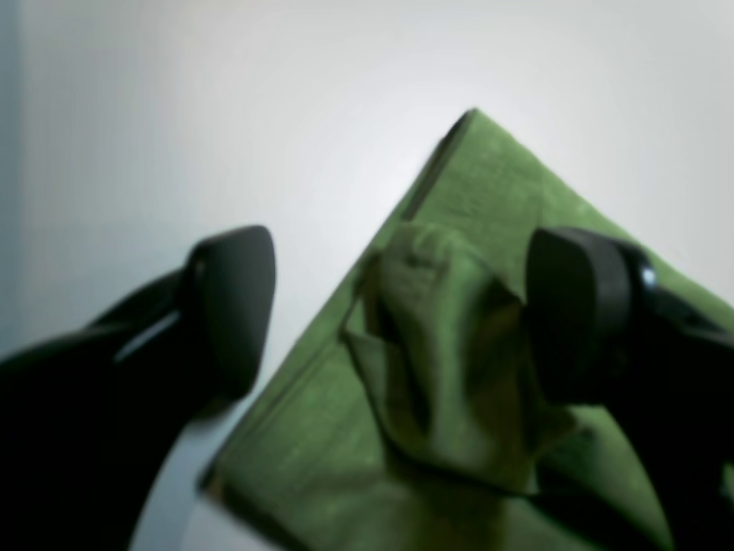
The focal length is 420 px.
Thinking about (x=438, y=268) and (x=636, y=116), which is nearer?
(x=438, y=268)

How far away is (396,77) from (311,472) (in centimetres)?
12.8

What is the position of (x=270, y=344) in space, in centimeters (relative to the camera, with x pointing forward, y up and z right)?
(12.0, -1.9, -2.7)

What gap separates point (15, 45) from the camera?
0.122 m

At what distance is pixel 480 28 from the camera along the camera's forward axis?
0.156 m

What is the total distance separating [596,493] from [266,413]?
89mm

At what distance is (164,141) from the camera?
127 mm

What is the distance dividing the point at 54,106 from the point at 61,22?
0.086 ft

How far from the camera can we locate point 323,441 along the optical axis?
112 mm

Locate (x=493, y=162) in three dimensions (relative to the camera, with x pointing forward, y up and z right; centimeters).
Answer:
(14.0, 3.9, 4.4)

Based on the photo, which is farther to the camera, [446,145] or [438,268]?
[446,145]

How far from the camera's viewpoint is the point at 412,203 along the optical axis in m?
0.135

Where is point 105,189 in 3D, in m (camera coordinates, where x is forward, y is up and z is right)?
(0.121, 0.024, -0.072)

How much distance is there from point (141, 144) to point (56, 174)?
0.88 inches

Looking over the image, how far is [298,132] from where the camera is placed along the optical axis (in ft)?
0.442

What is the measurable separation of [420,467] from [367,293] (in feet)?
0.162

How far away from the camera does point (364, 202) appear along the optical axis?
0.438 feet

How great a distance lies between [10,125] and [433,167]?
0.119 meters

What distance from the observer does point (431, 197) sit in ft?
0.438

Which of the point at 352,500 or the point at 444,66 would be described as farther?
the point at 444,66

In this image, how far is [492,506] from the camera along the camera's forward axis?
10.2 centimetres
